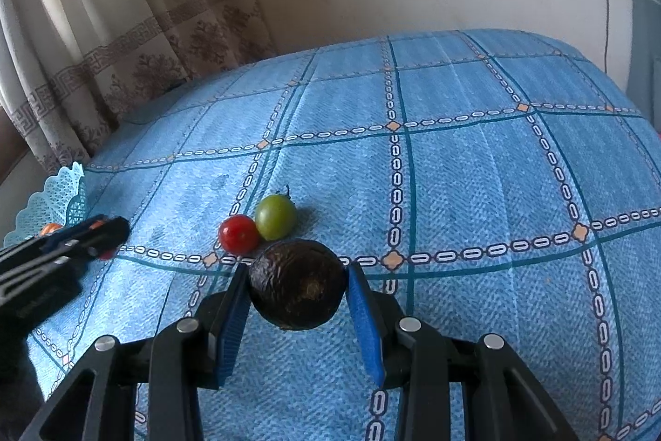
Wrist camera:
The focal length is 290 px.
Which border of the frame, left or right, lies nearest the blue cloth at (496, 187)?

right

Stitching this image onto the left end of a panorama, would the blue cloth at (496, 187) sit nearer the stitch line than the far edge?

yes

